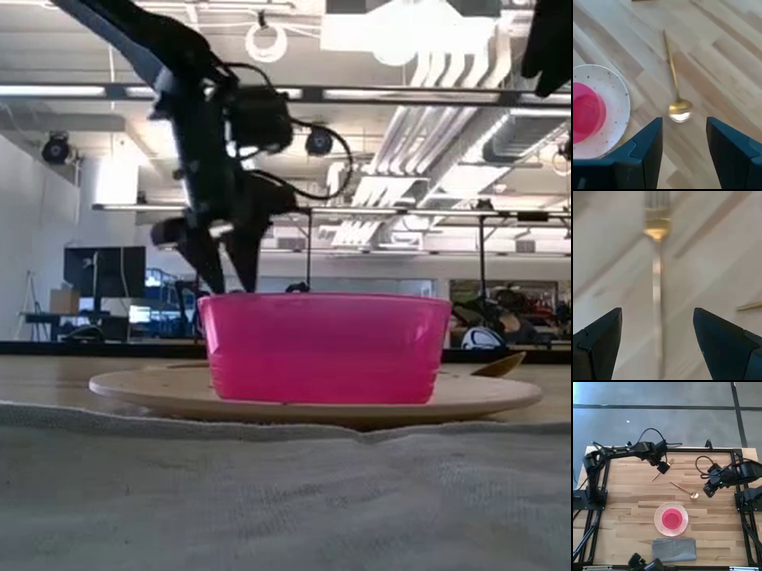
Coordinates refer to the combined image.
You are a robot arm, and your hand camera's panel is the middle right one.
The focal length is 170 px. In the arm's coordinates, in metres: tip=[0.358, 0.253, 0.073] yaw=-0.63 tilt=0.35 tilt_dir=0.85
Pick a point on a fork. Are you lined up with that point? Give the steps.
Fork: pixel (657, 285)
Where the gripper would land: (652, 303)
Gap right in the picture ~ 0.005 m
Gap up in the picture ~ 0.021 m
Picture right, in the arm's axes = (cos(yaw), sin(yaw)) = (cos(-0.63), sin(-0.63)) = (0.808, -0.589)
Picture up, in the arm's axes = (-sin(yaw), cos(yaw)) = (0.589, 0.808)
Move = gap right * picture right + gap up * picture up = 0.005 * (0.808, -0.589) + 0.021 * (0.589, 0.808) = (0.016, 0.014) m
New position = tip + move = (0.358, 0.253) + (0.016, 0.014) = (0.374, 0.267) m
Length of the move = sqrt(0.016**2 + 0.014**2) = 0.021 m
Lined up (within 0.02 m)? 0.021 >= 0.02, so no
